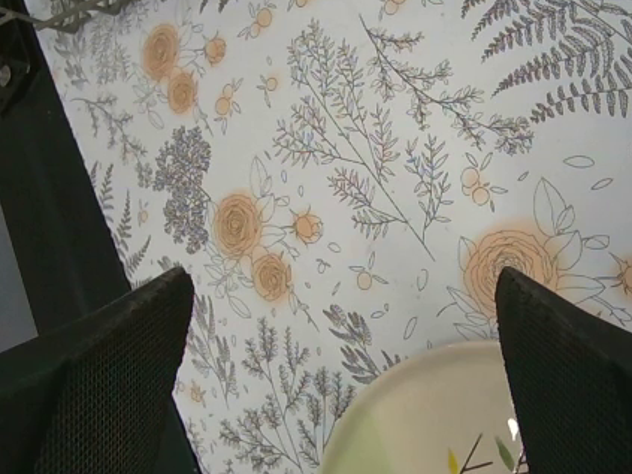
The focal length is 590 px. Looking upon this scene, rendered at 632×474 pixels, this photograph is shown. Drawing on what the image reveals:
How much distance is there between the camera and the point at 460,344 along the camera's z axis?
0.266 meters

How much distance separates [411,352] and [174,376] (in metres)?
0.172

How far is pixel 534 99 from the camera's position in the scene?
25.3 centimetres

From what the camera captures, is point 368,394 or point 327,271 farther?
point 327,271

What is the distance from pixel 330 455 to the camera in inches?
11.82

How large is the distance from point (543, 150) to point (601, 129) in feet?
0.083

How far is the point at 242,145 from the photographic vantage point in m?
0.362

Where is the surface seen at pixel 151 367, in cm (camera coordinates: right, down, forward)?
(-3.3, 2.6, 12.2)

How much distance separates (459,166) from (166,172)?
0.214 meters

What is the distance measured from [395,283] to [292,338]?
0.243ft

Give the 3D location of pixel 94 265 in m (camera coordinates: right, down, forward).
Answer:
(-0.166, 0.021, 0.452)

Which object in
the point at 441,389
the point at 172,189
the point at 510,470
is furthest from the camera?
the point at 172,189

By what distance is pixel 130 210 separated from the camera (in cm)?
42.7

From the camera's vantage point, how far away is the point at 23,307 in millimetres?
515

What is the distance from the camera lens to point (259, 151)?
0.353 metres

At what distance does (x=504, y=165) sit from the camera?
0.262 metres

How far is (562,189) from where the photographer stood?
24.6 cm

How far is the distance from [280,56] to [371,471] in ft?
0.766

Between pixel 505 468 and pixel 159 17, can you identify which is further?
pixel 159 17

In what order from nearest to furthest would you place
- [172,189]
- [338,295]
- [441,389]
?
[441,389], [338,295], [172,189]

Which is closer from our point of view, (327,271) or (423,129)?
(423,129)

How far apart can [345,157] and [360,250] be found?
0.166 feet

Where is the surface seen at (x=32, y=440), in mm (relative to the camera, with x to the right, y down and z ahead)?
(-36, 26, 78)
